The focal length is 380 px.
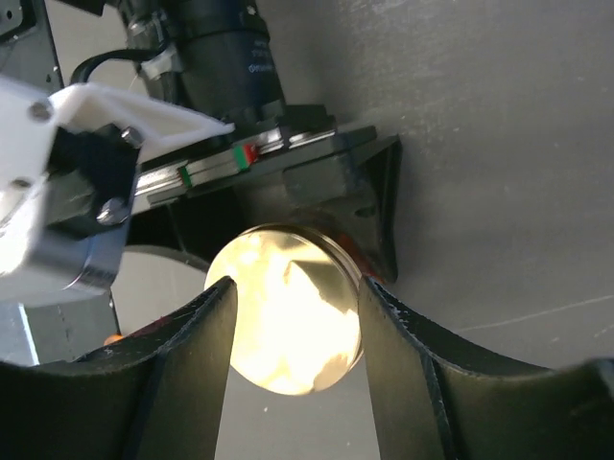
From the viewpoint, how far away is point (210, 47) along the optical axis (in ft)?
0.465

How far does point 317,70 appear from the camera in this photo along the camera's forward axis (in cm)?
21.6

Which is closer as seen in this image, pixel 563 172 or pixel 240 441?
pixel 563 172

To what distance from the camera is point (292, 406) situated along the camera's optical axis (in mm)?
267

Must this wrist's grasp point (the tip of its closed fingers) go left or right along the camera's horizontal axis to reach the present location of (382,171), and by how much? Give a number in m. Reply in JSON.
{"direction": "right", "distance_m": 0.040}

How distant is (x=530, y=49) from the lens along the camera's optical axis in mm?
175

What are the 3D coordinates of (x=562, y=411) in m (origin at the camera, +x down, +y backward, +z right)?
(0.019, -0.039, 0.027)

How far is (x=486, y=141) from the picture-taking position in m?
0.190

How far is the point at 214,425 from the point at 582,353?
186mm

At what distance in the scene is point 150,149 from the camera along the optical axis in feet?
0.363

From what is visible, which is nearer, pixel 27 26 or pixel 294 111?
pixel 294 111

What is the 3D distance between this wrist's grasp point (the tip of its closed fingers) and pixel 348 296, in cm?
2.7

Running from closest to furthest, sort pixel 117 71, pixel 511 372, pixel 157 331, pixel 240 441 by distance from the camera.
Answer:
pixel 511 372
pixel 157 331
pixel 117 71
pixel 240 441

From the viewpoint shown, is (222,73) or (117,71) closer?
(222,73)

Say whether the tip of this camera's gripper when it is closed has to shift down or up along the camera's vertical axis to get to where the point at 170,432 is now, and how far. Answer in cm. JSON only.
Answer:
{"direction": "down", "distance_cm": 2.0}

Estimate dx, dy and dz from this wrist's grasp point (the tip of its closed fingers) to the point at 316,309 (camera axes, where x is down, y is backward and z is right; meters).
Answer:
(0.014, -0.019, 0.008)

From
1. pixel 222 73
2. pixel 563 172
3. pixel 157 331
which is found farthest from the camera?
pixel 563 172

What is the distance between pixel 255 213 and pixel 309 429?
0.158 meters

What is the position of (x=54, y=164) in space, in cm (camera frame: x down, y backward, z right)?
(-1.4, -7.4, -5.0)

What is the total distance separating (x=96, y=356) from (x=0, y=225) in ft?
0.124

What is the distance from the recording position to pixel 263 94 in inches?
5.98

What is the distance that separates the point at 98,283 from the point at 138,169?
0.102 ft

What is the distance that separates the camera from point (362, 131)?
0.424 ft

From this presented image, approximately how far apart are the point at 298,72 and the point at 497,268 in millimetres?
157

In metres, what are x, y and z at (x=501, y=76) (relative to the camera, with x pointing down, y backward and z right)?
(-0.077, -0.182, 0.095)

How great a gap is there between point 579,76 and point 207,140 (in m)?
0.169

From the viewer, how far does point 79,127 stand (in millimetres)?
87
